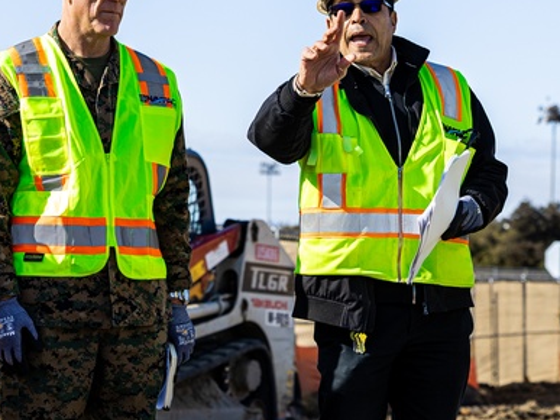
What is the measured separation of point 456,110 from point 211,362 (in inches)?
296

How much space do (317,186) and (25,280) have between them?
1052 mm

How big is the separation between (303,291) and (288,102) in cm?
70

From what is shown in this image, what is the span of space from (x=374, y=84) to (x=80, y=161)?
1.10 m

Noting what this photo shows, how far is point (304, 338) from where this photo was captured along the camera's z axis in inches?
1044

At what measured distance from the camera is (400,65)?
509 cm

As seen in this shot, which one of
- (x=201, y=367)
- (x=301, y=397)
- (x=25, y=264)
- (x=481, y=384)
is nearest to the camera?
(x=25, y=264)

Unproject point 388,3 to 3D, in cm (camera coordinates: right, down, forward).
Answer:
(39, -73, 505)

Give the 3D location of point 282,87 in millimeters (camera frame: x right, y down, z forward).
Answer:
(11, -411, 4808)

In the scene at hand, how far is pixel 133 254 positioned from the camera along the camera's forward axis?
4.71 meters

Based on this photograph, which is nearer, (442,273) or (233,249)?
(442,273)

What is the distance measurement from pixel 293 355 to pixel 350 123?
348 inches

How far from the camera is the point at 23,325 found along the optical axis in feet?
14.8

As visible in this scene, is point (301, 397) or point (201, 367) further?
point (301, 397)

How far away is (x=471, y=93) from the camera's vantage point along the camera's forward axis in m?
5.21

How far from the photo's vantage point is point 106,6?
4733 millimetres

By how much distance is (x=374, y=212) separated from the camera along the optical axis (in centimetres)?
489

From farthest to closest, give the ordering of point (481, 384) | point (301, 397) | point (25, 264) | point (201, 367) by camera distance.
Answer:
point (481, 384)
point (301, 397)
point (201, 367)
point (25, 264)

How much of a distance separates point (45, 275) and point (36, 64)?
2.27ft

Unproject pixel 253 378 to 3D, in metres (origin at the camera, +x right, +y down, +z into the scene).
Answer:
(-0.24, 1.58, 13.25)

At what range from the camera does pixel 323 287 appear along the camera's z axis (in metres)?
4.89

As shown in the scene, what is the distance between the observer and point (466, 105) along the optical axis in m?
5.16

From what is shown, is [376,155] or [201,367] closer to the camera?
[376,155]
